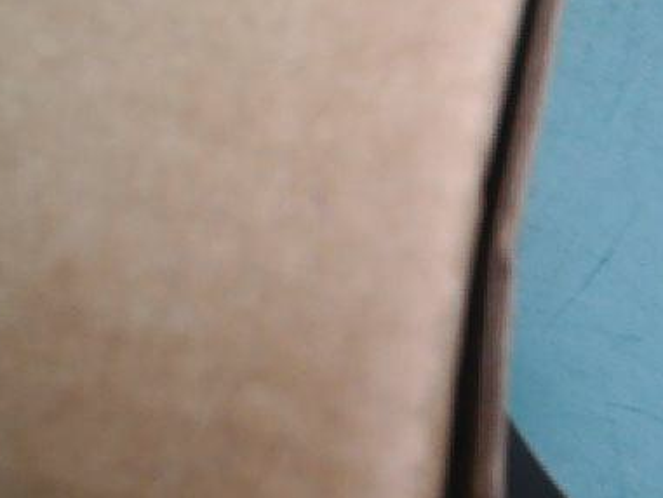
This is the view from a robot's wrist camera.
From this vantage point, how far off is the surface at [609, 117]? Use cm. 25.8 cm.
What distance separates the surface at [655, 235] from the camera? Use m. 0.254 m.
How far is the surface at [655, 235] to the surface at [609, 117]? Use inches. 1.5 in.
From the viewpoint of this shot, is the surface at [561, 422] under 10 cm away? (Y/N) N.
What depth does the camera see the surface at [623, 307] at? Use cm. 25.3 cm.
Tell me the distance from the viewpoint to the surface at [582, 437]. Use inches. 9.9 in.
